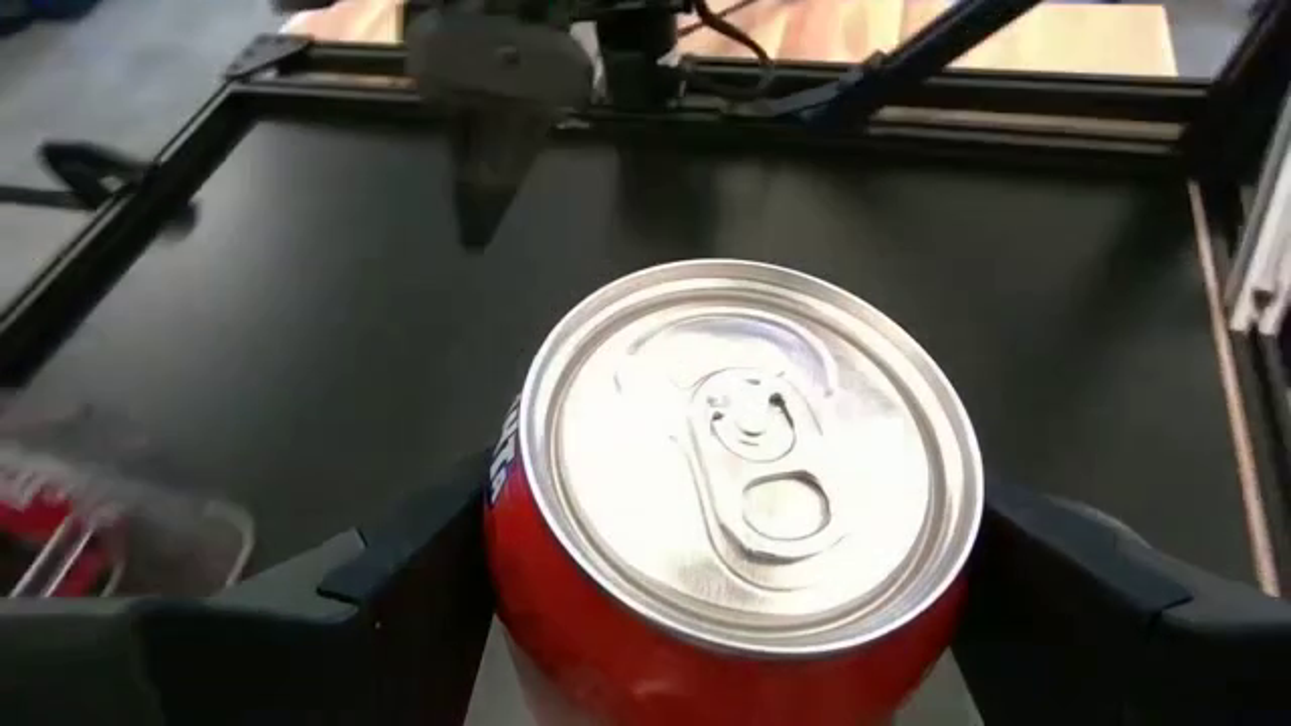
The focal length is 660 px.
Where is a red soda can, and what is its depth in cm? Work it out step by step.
Position in the image: (737, 485)
Endpoints: (487, 493), (981, 493)
Size in the image = 981 − 487 = 494 px
Physical size ≈ 6.1 cm
Distance from the camera = focal length × physical size ÷ size in the image = 660 × 6.1 ÷ 494 = 8.1 cm
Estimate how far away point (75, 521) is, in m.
0.331
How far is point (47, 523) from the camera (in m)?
0.331
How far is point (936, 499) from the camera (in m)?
0.079
